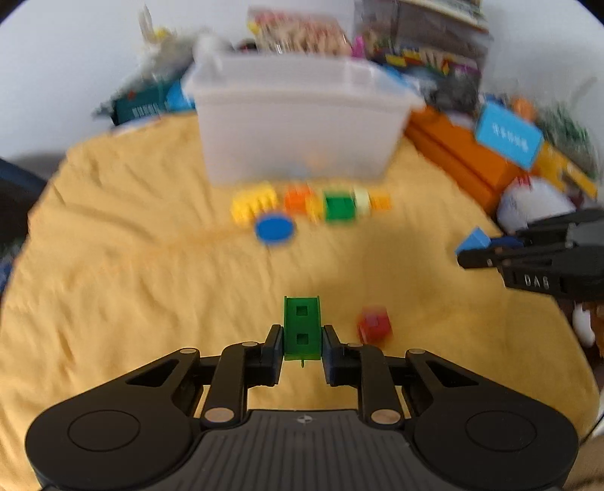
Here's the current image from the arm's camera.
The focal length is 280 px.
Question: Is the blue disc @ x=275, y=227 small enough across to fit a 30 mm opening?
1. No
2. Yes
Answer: 1

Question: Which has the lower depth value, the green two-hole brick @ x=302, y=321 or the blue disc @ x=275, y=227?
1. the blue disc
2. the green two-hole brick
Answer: 2

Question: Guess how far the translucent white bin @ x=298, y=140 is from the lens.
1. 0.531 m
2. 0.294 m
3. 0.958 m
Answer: 2

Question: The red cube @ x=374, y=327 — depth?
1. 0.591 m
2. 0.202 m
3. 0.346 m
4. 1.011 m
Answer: 2

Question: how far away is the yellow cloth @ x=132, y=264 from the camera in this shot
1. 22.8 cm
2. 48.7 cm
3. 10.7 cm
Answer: 1

